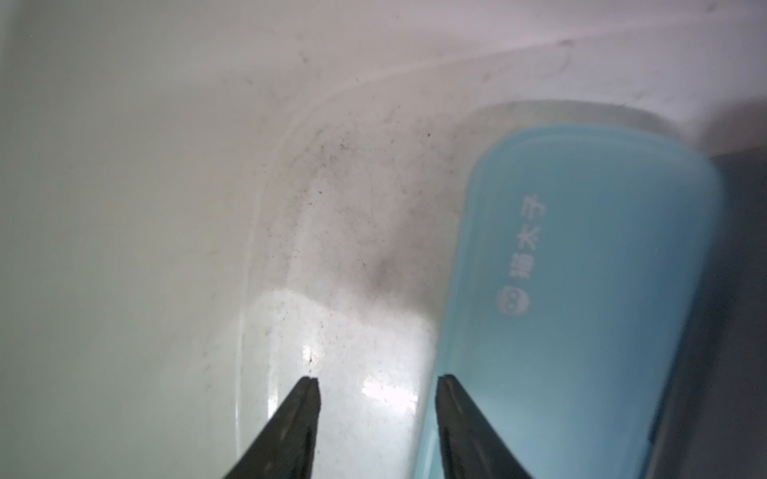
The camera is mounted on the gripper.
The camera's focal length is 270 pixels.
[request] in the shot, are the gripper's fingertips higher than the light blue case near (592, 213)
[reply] no
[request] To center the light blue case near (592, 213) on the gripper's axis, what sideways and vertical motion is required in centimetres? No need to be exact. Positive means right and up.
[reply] (+8, +5)
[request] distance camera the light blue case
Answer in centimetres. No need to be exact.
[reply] 10
